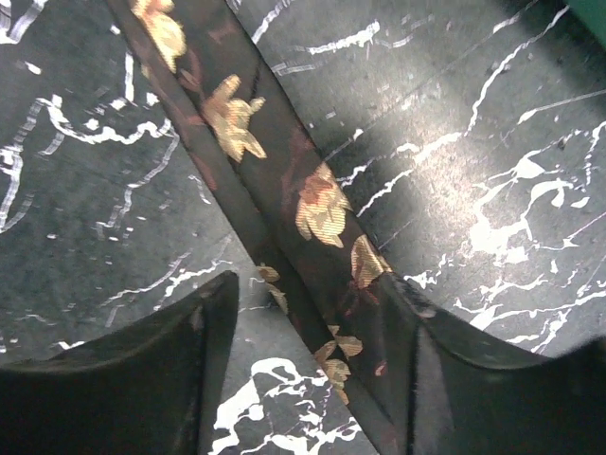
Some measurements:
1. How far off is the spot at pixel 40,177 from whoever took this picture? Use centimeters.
18.4
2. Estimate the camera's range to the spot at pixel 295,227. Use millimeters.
156
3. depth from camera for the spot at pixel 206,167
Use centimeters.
16.7
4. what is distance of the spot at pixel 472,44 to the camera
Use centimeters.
14.6
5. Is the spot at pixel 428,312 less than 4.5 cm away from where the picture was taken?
No.
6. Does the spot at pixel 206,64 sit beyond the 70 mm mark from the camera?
Yes.
